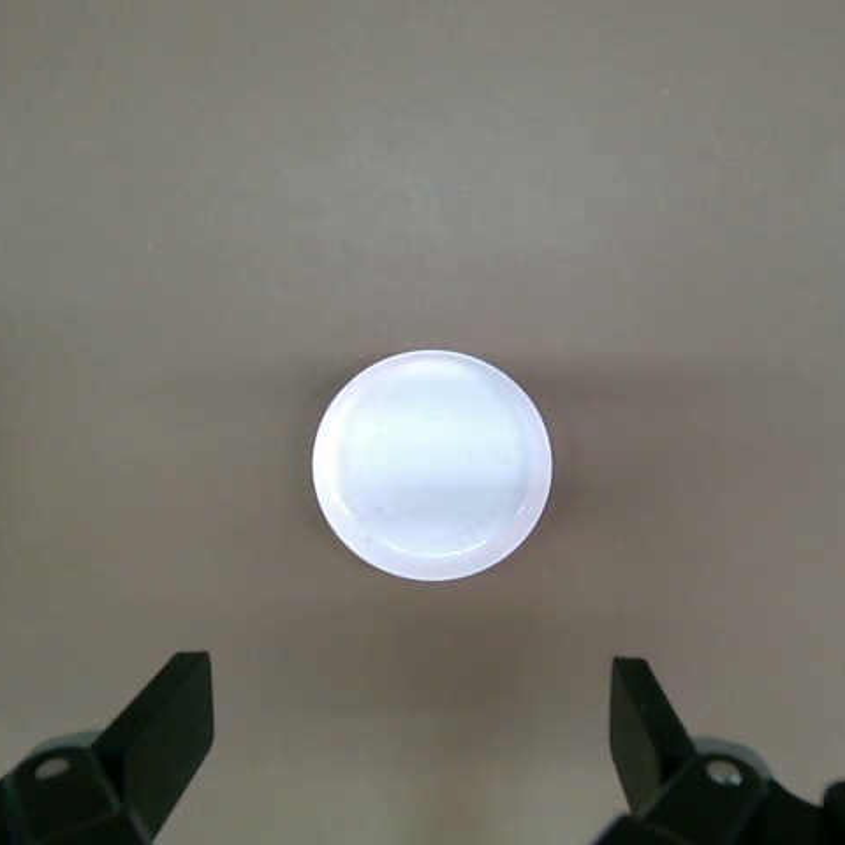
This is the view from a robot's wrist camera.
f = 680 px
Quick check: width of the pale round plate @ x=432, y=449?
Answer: Roughly 18.5 centimeters.
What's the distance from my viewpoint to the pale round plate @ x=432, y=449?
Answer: Its depth is about 54.2 centimeters.
